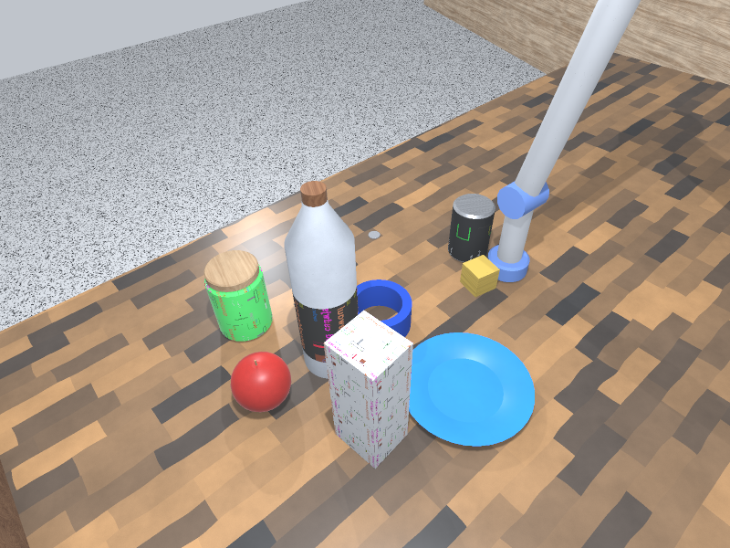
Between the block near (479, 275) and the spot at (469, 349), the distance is 137 millimeters.
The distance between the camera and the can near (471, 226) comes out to 867 millimeters.
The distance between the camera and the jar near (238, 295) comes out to 731 millimeters.
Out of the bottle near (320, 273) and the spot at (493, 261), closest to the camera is the bottle near (320, 273).
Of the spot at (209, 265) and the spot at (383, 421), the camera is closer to the spot at (383, 421).
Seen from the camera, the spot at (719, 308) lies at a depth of 833 millimeters.
